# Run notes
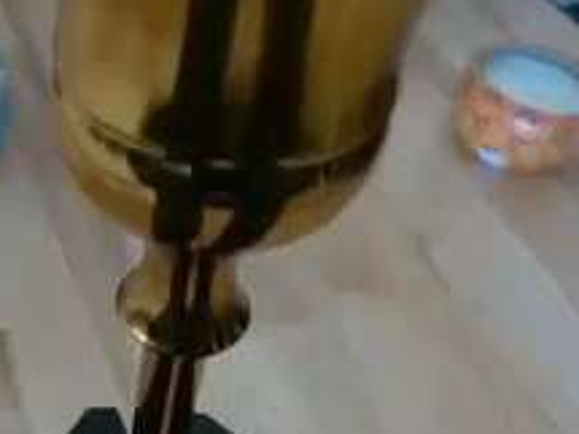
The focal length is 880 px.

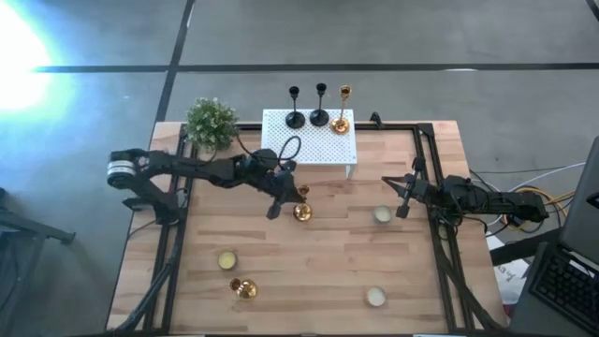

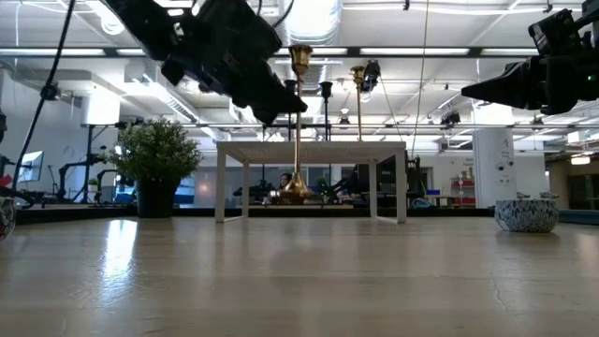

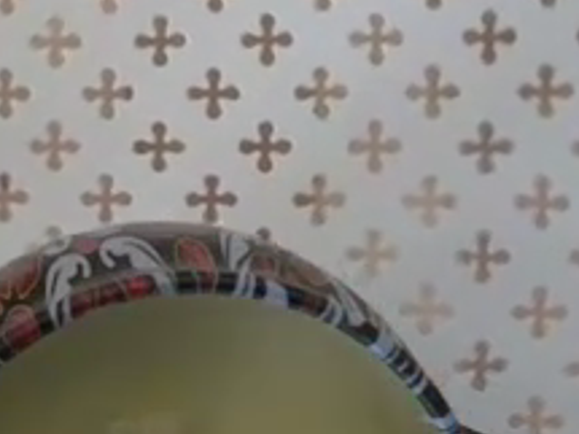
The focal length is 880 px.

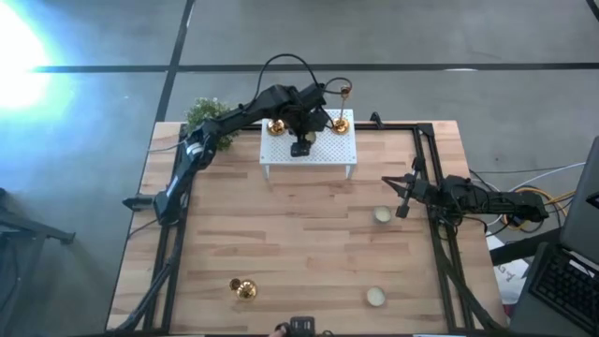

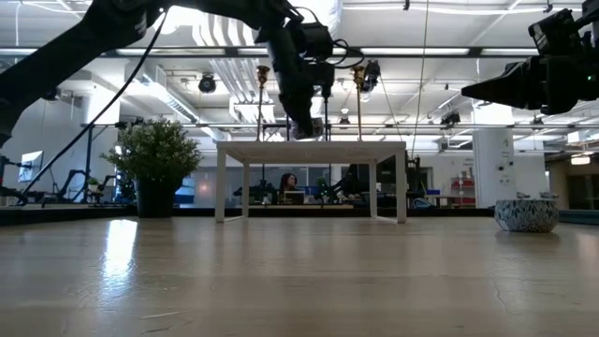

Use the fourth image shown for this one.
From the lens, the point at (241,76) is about 133 mm away.
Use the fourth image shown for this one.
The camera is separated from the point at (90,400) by 95 mm.
